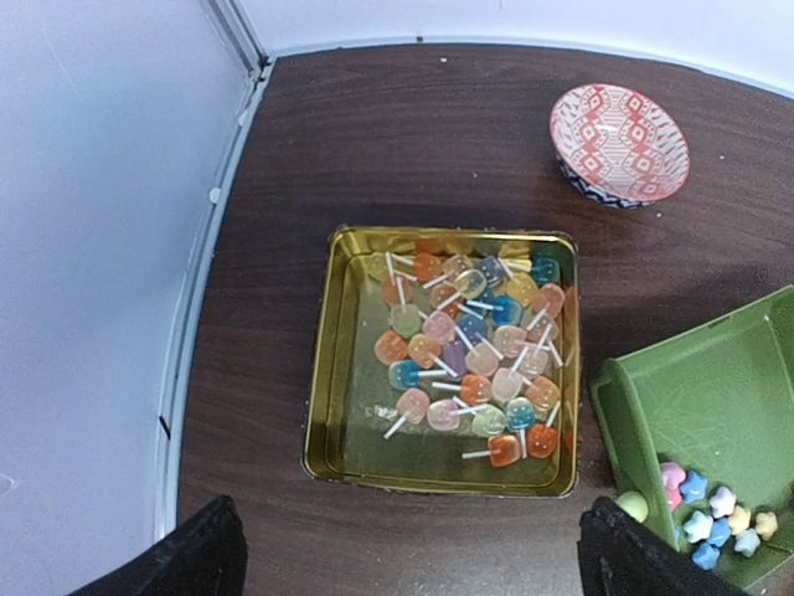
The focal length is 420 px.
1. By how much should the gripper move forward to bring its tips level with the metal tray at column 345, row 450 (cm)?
15.7cm
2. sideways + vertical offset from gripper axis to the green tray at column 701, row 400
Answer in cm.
22.5cm to the right and 8.5cm down
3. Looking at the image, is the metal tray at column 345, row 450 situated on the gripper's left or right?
left
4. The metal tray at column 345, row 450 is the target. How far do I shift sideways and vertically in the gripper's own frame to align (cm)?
4.7cm to the left and 12.3cm down
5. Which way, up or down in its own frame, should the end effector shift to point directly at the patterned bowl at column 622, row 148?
up
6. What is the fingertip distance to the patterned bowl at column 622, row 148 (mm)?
356mm
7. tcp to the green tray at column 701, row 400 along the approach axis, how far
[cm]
15.1cm
